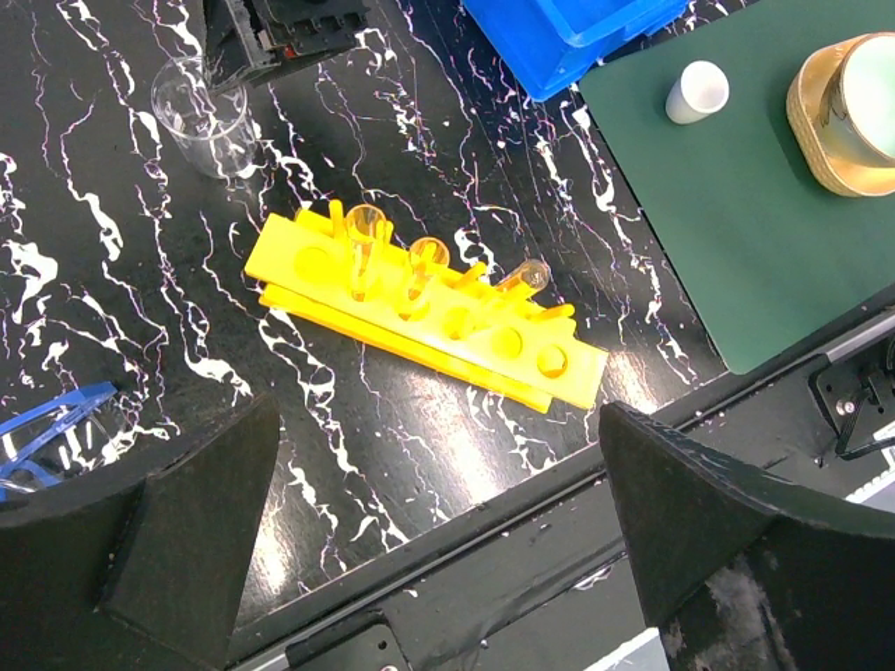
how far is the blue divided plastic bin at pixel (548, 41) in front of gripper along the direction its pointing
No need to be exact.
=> 14 in
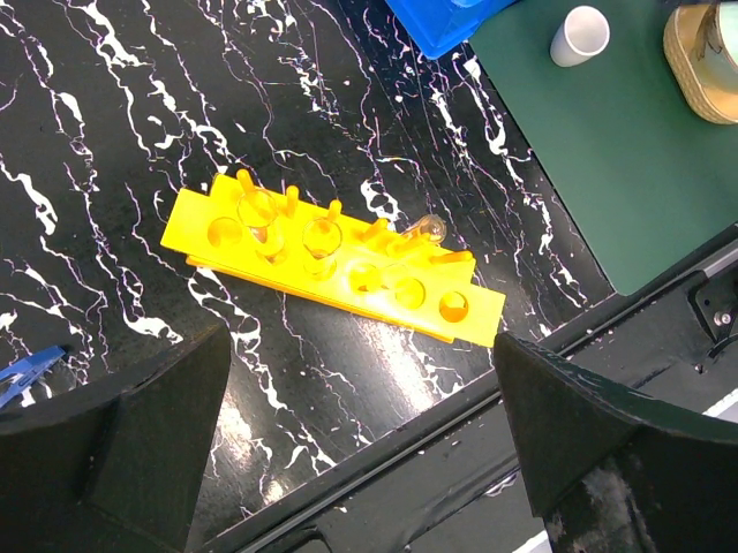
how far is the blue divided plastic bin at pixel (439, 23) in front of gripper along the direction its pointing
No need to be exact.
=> 12 in
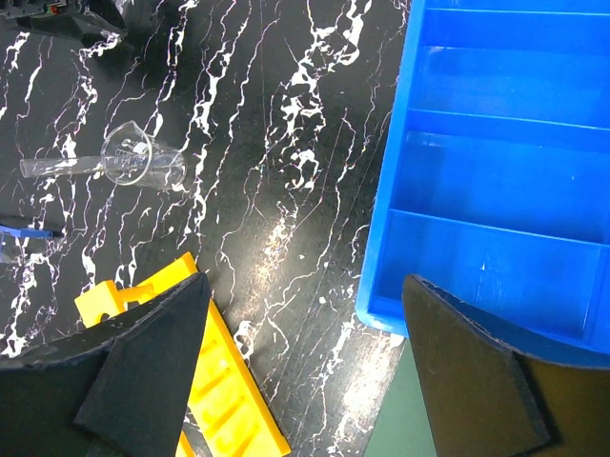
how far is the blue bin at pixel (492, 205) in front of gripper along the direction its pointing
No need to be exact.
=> 6 in
